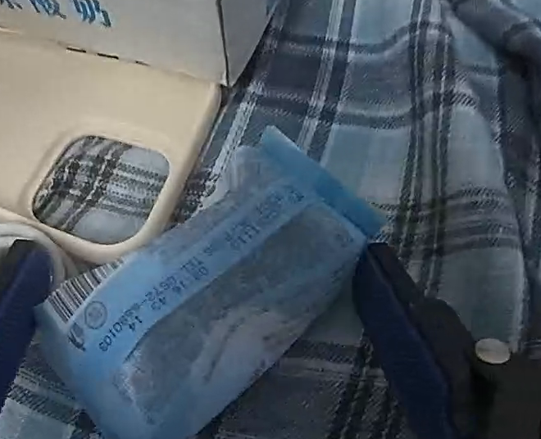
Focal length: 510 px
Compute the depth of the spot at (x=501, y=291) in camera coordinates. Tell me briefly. Estimated at 11.5 cm.
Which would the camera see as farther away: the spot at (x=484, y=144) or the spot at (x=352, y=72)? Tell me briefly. It would be the spot at (x=352, y=72).
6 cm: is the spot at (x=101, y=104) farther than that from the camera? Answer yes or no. Yes
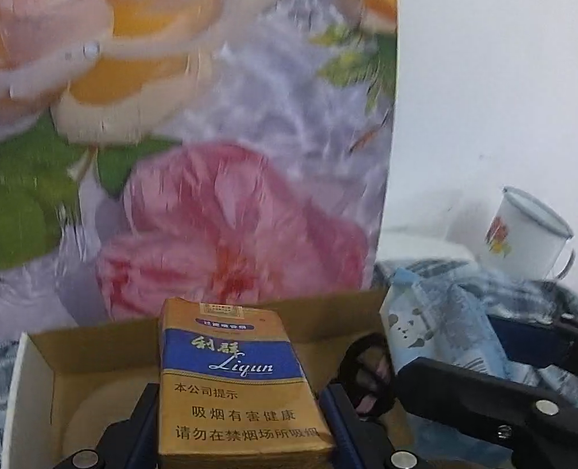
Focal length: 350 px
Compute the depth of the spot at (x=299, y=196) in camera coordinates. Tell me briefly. Estimated at 21.7 cm.
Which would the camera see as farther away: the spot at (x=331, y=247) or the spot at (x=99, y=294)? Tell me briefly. It would be the spot at (x=331, y=247).
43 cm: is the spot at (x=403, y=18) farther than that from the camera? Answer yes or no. No
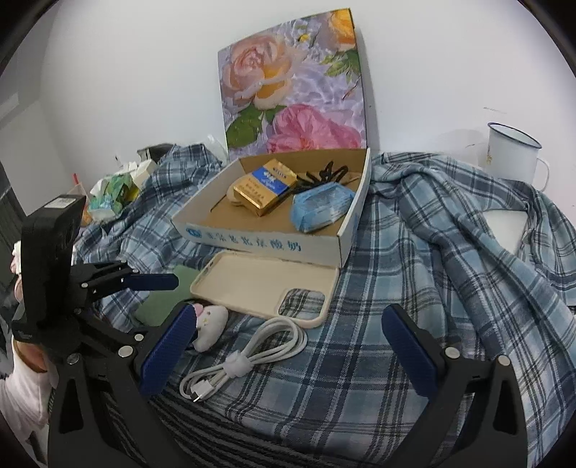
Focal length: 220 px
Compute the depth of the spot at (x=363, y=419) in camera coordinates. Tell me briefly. Estimated at 10.4 cm.
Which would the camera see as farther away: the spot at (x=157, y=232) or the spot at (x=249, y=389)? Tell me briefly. It would be the spot at (x=157, y=232).
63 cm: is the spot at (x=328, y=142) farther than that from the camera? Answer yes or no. No
